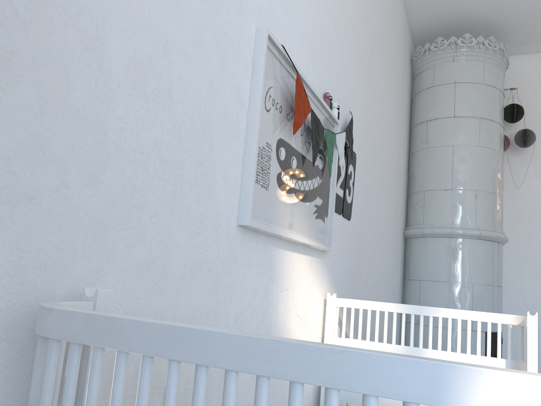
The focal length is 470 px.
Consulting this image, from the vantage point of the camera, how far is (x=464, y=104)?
11.4ft

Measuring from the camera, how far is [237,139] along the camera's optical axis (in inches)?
42.4

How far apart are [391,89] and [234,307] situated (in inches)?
91.0

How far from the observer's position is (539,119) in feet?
12.6

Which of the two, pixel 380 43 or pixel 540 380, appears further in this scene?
pixel 380 43

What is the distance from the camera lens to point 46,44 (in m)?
0.60

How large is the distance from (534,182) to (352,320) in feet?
9.23

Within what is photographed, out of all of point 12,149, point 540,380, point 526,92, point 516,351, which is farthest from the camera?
point 526,92

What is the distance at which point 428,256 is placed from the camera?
340 centimetres

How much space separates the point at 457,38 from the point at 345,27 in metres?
2.33

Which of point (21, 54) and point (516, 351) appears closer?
point (21, 54)

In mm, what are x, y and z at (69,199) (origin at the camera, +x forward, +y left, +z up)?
(634, 272, 11)

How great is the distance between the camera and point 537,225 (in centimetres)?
373

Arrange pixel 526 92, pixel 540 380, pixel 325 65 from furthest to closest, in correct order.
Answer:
pixel 526 92 → pixel 325 65 → pixel 540 380

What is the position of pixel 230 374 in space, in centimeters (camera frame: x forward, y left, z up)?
(41, 4, -15)

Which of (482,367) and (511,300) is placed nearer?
(482,367)

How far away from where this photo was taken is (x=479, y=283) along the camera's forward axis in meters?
3.26

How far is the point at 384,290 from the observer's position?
2890 millimetres

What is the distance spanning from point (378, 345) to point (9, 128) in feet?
4.80

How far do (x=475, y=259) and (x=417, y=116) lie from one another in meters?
1.20

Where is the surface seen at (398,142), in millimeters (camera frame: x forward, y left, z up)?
(3315, -907, 455)

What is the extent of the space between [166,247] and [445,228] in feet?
9.42

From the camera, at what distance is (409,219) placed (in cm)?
364
